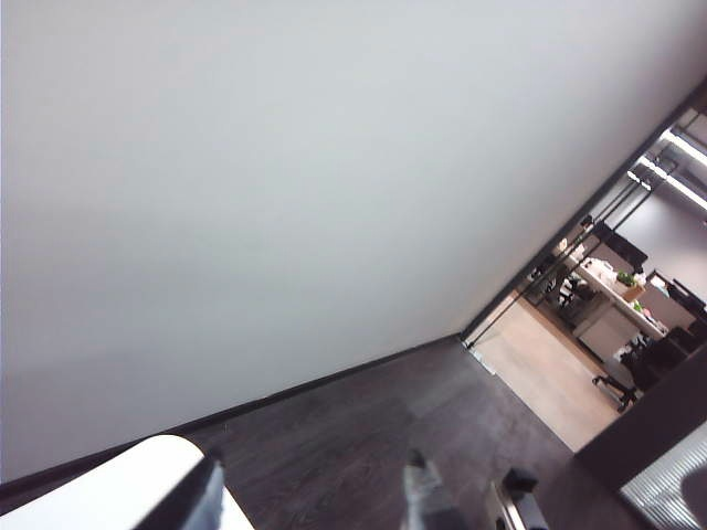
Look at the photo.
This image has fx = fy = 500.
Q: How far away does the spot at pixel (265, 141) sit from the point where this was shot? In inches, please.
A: 31.5 in
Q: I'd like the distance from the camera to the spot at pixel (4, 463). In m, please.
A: 0.981 m
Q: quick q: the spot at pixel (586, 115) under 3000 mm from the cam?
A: yes
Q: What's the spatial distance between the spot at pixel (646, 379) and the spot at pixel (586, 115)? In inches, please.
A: 145.0 in
